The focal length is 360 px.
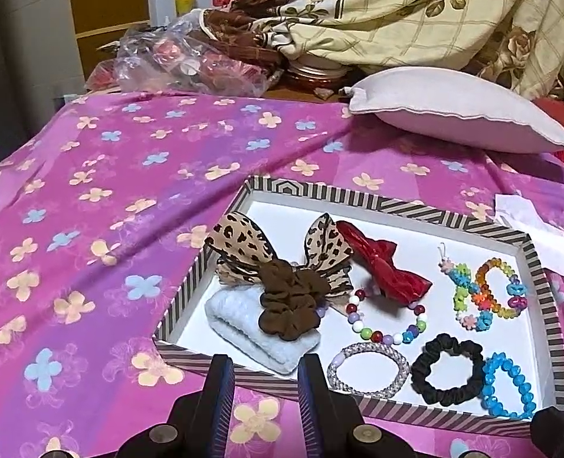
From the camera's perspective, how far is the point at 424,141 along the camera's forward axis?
1.899 ft

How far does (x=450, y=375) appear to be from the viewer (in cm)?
25.6

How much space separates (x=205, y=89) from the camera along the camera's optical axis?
79.0 centimetres

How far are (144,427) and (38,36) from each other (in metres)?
1.614

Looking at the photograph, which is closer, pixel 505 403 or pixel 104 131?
pixel 505 403

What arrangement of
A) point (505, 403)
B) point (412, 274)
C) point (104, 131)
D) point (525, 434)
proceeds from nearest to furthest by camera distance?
point (525, 434) → point (505, 403) → point (412, 274) → point (104, 131)

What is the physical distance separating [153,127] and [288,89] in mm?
392

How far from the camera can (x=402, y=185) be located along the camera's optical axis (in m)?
0.471

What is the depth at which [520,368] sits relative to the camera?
246 mm

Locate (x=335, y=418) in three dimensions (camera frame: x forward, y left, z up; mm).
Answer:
(84, -14, -48)

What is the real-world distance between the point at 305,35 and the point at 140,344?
77.3 centimetres

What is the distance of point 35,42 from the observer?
1134 millimetres

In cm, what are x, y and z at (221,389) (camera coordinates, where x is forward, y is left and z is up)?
(9.6, 1.7, -4.6)

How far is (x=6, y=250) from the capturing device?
36.5 cm

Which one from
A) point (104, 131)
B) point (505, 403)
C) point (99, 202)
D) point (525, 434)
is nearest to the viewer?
point (525, 434)

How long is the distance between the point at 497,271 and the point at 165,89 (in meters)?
0.747

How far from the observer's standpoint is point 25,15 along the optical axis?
104.8 centimetres

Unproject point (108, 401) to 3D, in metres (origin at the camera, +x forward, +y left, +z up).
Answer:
(0.234, 0.134, -0.130)

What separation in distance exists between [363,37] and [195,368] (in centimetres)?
85.4

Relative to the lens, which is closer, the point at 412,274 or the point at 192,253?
the point at 412,274

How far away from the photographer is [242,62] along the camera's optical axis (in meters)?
0.813

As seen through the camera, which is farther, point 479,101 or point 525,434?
point 479,101

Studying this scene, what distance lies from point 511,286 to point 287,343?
256 millimetres
